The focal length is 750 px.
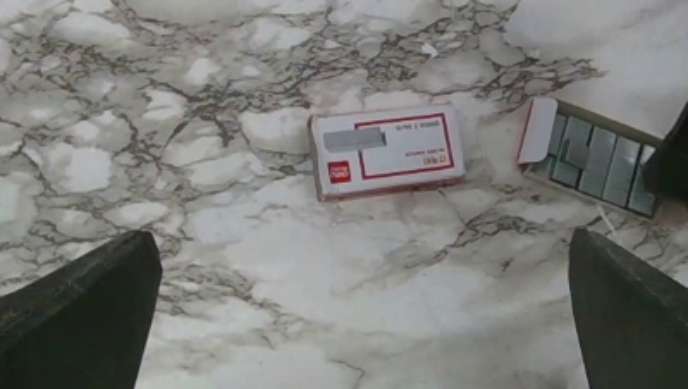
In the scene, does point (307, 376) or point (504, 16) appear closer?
point (307, 376)

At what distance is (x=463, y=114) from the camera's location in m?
0.364

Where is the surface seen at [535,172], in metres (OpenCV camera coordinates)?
(0.093, -0.011, 0.355)

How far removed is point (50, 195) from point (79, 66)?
0.062m

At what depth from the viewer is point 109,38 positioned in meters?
0.357

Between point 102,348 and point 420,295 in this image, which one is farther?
point 420,295

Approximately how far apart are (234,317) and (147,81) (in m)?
0.117

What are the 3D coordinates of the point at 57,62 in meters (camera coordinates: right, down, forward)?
(-0.132, -0.062, 0.353)

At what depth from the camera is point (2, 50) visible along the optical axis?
1.155 ft

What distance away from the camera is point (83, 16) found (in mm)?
358

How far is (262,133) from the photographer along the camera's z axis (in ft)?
1.162

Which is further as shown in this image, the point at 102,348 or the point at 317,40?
the point at 317,40

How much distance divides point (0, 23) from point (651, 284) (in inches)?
13.15

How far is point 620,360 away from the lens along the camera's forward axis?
0.379 feet

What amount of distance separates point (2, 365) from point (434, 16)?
1.028 feet

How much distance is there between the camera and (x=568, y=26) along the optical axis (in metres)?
0.378

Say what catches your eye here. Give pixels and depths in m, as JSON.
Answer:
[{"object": "red-and-white box", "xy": [387, 150], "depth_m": 0.341}]

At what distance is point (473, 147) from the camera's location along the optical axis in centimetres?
36.1
